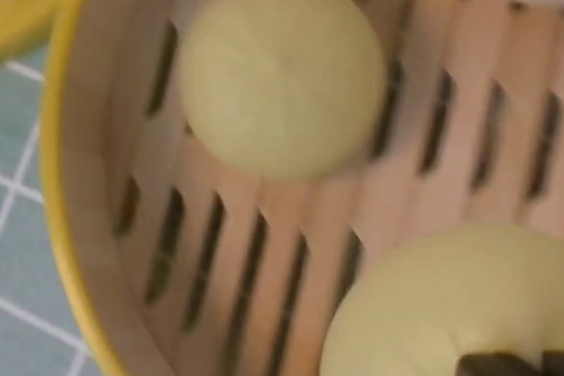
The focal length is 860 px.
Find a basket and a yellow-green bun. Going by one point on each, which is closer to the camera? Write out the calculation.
Basket: pixel (210, 258), depth ≈ 26.2 cm
Yellow-green bun: pixel (282, 67), depth ≈ 22.2 cm
Depths: 22.2 < 26.2
Closer to the camera: yellow-green bun
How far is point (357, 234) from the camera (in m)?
0.243
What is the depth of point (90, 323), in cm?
23.5
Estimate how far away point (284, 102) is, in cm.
22.3
